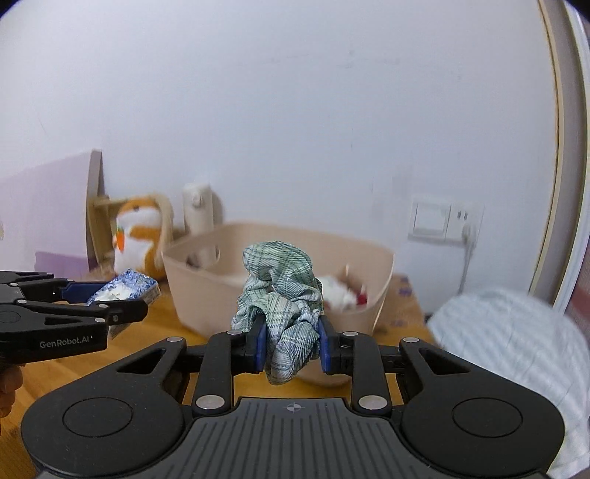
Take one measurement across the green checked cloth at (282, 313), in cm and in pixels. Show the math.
True span ≈ 4.3 cm
Opposite edges: (236, 311), (322, 315)
Apparent span = √((322 − 236)² + (315 − 311)²) = 86 px
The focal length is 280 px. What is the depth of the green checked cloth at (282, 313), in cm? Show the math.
Depth = focal length × true span ÷ apparent span = 280 × 4.3 ÷ 86 = 14.0 cm
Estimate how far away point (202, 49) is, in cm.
45.8
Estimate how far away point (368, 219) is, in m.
0.55
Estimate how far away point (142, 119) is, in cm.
53.8
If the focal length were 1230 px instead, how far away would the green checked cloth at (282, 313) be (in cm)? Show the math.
Depth = focal length × true span ÷ apparent span = 1230 × 4.3 ÷ 86 = 61.5 cm
